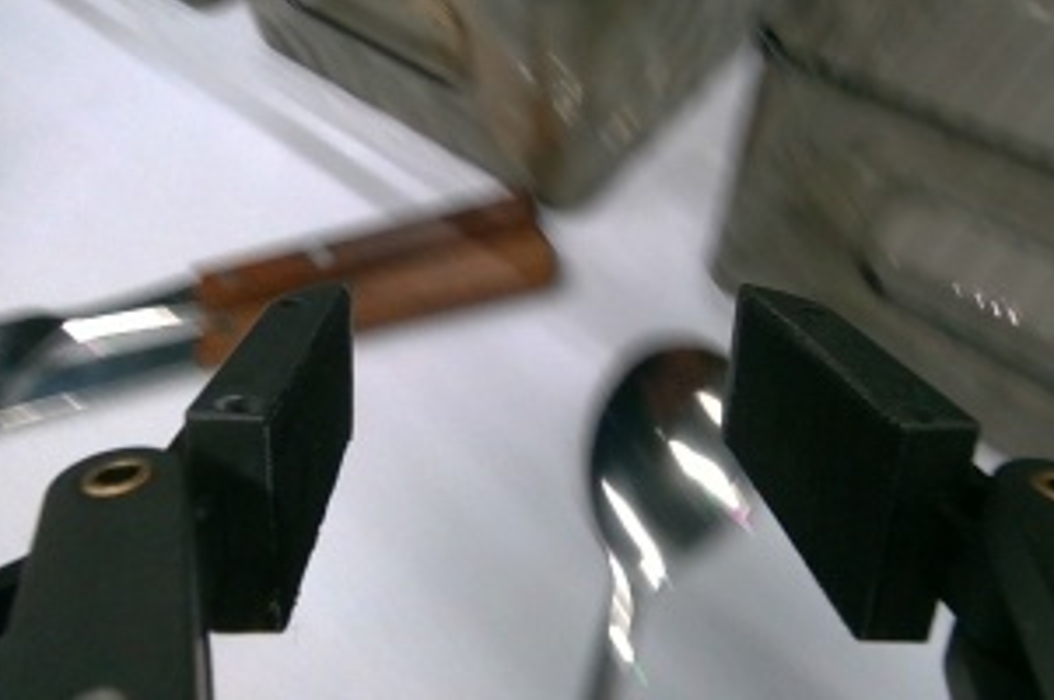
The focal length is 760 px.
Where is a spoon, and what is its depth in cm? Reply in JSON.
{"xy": [670, 484], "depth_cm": 17.1}
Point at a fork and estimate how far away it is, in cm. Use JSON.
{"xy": [5, 369], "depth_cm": 21.0}
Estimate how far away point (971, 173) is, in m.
0.124
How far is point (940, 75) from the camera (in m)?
0.230
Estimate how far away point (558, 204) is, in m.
0.217
